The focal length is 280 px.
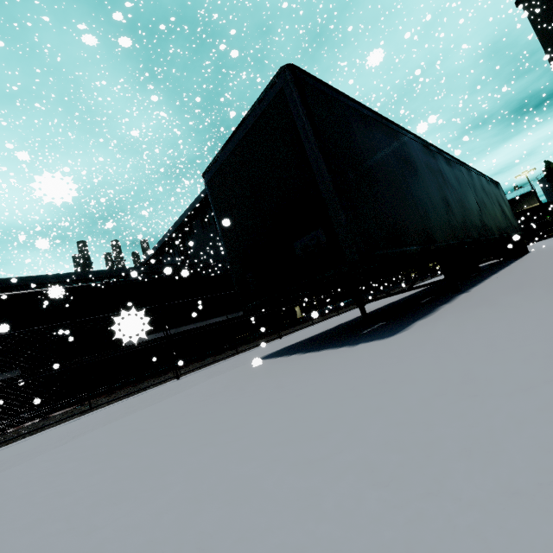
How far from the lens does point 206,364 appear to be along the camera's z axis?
8328 millimetres

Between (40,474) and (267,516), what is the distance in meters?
2.29

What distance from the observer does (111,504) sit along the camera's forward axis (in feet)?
4.22

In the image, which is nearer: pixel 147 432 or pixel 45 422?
pixel 147 432

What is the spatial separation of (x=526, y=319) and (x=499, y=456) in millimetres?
1806

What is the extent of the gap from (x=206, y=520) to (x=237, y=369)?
3.69m

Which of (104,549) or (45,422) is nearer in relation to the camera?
(104,549)

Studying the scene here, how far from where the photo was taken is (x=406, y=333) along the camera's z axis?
296cm

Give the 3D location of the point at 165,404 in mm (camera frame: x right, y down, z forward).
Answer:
(-1381, 1596, 3439)

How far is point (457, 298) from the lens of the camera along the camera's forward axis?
4.55 meters

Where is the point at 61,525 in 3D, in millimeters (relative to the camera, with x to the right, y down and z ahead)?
(-937, 1087, 1206)

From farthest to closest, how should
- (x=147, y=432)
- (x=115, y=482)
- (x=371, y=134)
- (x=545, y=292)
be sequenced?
(x=371, y=134), (x=545, y=292), (x=147, y=432), (x=115, y=482)

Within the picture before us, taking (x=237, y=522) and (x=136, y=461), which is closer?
(x=237, y=522)

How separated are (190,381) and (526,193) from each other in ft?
190

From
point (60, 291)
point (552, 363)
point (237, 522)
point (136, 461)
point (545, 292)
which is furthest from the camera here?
point (545, 292)

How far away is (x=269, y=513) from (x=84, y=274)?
31640 mm

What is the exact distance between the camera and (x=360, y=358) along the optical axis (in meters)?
2.51

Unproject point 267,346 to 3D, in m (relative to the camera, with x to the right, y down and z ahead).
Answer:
(-0.32, 2.48, 9.85)

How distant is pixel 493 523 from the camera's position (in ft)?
2.00

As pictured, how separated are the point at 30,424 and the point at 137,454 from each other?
7.42m

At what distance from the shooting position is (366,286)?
7020mm

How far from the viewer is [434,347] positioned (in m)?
2.11

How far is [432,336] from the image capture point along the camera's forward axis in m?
2.51
